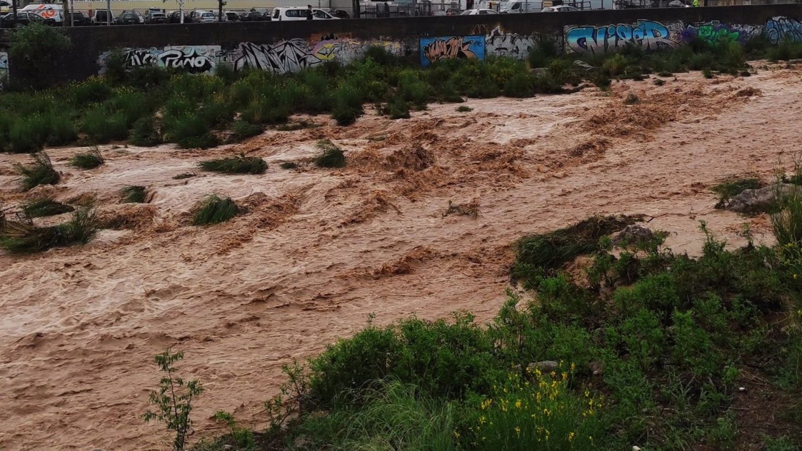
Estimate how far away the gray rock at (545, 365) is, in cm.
571.5
